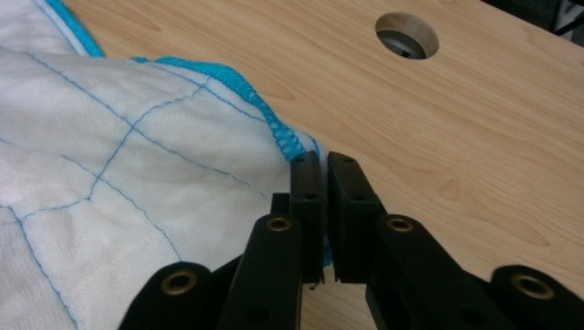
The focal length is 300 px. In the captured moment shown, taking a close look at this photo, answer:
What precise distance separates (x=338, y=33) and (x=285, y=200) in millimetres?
160

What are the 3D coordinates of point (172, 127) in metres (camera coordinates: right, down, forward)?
(-0.054, -0.018, 0.136)

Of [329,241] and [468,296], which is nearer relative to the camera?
[468,296]

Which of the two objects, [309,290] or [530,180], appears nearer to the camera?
[309,290]

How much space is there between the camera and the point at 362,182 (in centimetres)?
8.8

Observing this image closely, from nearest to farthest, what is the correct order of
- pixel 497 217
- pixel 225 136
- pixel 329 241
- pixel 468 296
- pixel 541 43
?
pixel 468 296, pixel 329 241, pixel 225 136, pixel 497 217, pixel 541 43

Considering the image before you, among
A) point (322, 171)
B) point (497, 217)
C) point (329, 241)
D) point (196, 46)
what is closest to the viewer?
point (329, 241)

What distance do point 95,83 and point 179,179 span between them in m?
0.063

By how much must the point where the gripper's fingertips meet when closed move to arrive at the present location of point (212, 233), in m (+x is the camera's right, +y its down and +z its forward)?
(-0.041, 0.019, 0.010)

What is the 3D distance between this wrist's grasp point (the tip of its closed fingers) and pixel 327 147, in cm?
6.0

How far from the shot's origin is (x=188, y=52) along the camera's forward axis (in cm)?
18.4

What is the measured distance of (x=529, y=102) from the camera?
0.206m

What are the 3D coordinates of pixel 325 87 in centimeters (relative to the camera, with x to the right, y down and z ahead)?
(2.2, -4.9, 18.7)

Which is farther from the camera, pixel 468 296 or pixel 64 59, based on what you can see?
pixel 64 59

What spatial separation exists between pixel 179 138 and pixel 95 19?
11.8cm

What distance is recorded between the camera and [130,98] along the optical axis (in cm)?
13.9

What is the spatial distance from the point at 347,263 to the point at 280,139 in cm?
7.1

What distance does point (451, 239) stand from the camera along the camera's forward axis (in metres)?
0.154

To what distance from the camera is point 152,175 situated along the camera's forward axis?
13.4 centimetres

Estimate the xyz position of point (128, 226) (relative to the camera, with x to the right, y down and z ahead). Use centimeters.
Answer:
(-6.5, 2.4, 11.9)

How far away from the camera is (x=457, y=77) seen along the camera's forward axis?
20.7 centimetres

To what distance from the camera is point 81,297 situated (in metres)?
0.100

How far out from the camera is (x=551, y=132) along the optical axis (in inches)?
7.73

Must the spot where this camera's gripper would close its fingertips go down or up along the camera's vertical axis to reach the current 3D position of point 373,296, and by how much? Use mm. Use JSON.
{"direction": "down", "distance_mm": 24}

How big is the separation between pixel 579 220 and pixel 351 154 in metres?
0.136

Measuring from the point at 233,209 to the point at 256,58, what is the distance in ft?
0.347

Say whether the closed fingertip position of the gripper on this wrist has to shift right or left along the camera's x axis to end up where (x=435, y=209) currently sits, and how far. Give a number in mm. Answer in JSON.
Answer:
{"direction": "right", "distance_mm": 69}
